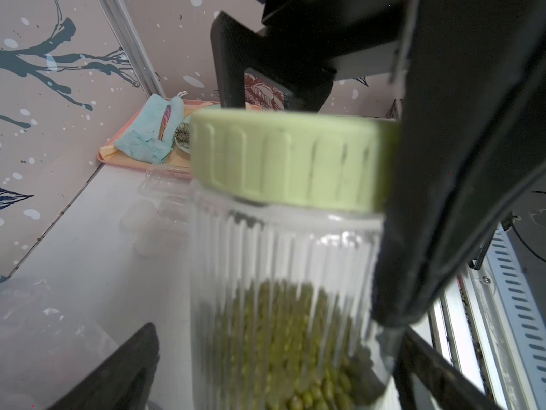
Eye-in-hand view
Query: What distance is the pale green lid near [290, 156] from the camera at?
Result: About 4.4 centimetres from the camera.
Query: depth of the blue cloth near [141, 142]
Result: 57.5 centimetres from the camera.
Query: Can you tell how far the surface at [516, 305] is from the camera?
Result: Depth: 32.5 centimetres.
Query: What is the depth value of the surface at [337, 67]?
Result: Estimated at 11.4 centimetres.
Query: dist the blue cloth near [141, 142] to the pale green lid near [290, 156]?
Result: They're about 64.5 centimetres apart.
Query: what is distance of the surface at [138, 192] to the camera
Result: Close to 51.2 centimetres.
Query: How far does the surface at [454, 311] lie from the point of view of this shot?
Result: I'd say 32.9 centimetres.
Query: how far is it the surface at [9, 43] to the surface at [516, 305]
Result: About 92.5 centimetres, straight-line.
